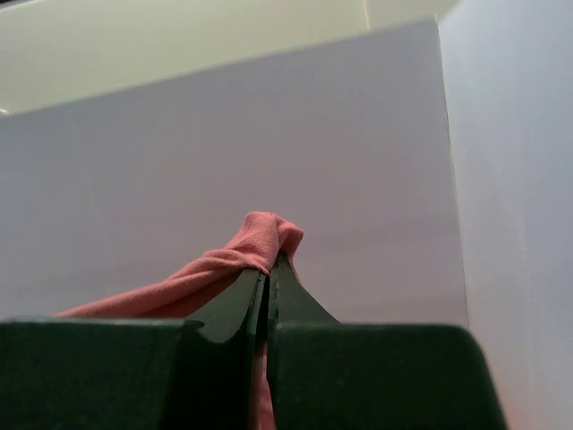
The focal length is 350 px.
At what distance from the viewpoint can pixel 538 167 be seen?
457 millimetres

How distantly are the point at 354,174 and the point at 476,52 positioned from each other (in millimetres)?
305

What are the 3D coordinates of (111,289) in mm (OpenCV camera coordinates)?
(-441, 174, 875)

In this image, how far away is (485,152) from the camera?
594 millimetres

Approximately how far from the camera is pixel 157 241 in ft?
2.736

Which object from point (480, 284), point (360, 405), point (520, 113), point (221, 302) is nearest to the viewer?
point (360, 405)

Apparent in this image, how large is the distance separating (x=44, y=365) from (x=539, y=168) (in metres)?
0.559

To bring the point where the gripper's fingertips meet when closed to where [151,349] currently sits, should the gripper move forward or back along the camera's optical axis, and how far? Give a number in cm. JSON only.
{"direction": "back", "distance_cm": 11.7}

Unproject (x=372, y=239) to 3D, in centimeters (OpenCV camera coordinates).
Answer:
(18.9, 4.3, 77.9)

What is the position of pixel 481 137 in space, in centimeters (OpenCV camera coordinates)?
(33.5, -14.3, 59.9)

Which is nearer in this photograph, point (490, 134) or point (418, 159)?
point (490, 134)

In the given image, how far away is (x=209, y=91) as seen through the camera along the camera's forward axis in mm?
745

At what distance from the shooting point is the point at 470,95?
24.06 inches

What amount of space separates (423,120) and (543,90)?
11.49 inches

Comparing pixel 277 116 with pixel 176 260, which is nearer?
pixel 277 116

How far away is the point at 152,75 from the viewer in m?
0.831

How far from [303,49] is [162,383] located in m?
0.767

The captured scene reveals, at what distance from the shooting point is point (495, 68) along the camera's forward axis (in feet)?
1.714

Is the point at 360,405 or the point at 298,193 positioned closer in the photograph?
the point at 360,405

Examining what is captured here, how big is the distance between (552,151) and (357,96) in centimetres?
38.3

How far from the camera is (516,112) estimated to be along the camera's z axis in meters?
0.486

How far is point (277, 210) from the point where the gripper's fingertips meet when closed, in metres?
0.638

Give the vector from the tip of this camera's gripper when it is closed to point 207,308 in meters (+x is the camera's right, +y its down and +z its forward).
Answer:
(-0.013, 0.005, -0.064)

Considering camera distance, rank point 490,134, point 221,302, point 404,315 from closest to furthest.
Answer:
point 221,302, point 490,134, point 404,315

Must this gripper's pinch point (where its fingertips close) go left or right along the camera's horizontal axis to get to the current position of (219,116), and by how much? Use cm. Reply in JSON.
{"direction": "left", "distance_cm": 13.8}

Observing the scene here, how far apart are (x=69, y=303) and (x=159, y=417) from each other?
3.432 feet

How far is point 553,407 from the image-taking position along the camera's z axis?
1.649 ft
